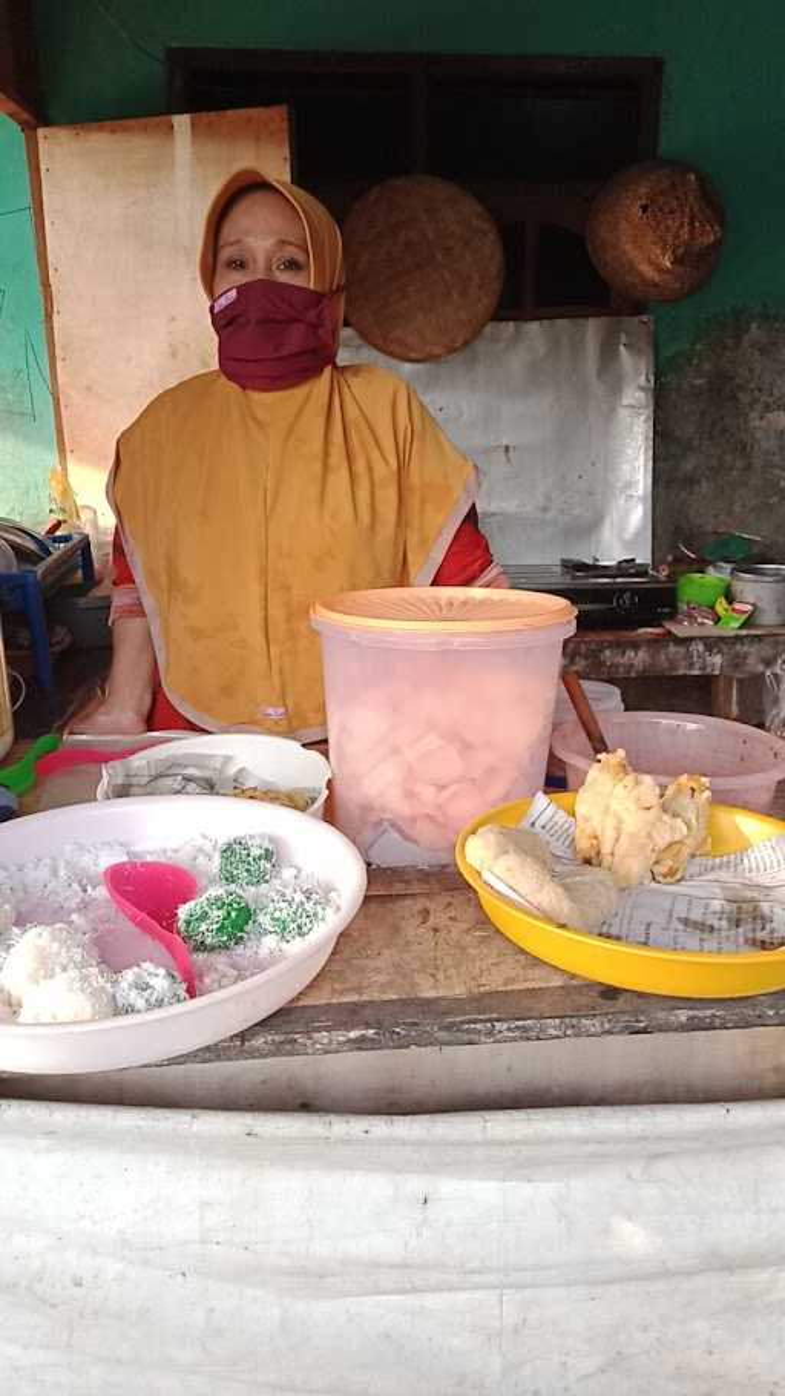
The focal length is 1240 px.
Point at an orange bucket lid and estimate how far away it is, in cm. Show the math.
Pixel: (443, 611)
Edge pixels: (312, 611), (575, 611)
Span in the image = 575 - 312 = 263 px
Real span ≈ 22.6 cm
Depth = focal length * real span / span in the image = 1240 * 22.6 / 263 = 106.6 cm
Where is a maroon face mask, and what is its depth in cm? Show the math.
Pixel: (273, 333)
Edge pixels: (215, 332), (336, 333)
Span in the image = sqrt((336 - 215)^2 + (333 - 332)^2) = 121 px
Real span ≈ 14.2 cm
Depth = focal length * real span / span in the image = 1240 * 14.2 / 121 = 145.5 cm
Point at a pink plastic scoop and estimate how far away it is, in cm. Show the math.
Pixel: (155, 905)
Edge pixels: (131, 862), (195, 996)
Span in the image = sqrt((195 - 131)^2 + (996 - 862)^2) = 148 px
Real span ≈ 11.3 cm
Depth = focal length * real span / span in the image = 1240 * 11.3 / 148 = 94.7 cm
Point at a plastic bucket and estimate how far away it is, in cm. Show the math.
Pixel: (436, 711)
Edge pixels: (368, 861), (491, 591)
Span in the image = sqrt((491 - 368)^2 + (861 - 591)^2) = 297 px
Real span ≈ 24.6 cm
Depth = focal length * real span / span in the image = 1240 * 24.6 / 297 = 102.7 cm
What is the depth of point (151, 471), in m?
1.588
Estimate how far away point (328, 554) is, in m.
1.536
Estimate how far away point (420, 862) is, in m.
1.073
